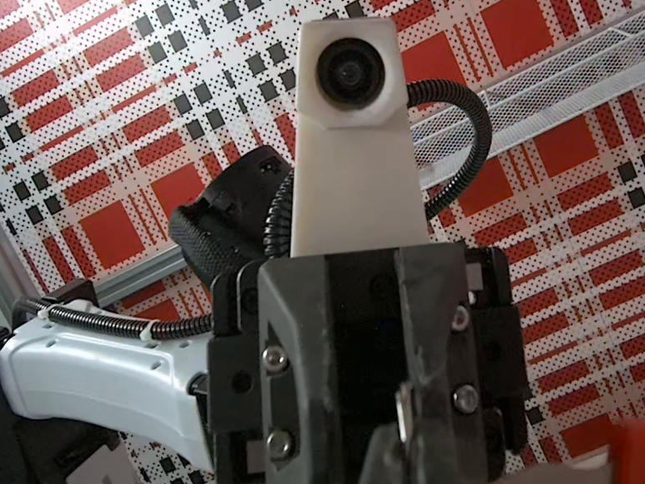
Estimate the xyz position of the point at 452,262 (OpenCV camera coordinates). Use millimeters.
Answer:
(34, 5, 143)

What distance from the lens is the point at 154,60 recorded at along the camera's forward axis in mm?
737

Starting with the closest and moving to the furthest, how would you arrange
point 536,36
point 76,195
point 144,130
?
point 536,36, point 144,130, point 76,195

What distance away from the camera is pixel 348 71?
176mm

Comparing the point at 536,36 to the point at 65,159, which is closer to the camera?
the point at 536,36

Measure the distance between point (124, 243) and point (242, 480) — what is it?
676 millimetres

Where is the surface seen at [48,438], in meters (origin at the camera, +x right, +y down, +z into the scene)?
(-0.186, 0.123, 0.450)

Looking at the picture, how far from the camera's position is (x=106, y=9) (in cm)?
73.2

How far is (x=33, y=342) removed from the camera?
0.428 meters

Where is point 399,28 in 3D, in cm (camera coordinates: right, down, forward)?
(9.6, -24.6, 65.2)

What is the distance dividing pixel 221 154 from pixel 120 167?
0.141 meters

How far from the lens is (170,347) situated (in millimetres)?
371

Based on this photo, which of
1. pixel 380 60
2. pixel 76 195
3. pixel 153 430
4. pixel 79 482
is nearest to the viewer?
pixel 380 60

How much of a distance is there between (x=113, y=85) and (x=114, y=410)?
0.498 meters

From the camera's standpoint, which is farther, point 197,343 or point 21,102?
point 21,102

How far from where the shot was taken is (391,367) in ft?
0.474

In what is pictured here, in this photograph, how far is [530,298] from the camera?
0.714m

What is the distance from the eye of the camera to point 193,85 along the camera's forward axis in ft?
2.410

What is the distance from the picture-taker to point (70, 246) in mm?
843

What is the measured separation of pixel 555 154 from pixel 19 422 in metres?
0.577

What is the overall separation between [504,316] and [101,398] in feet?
0.918

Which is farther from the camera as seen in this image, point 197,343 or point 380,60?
point 197,343

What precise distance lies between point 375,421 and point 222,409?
0.077 m
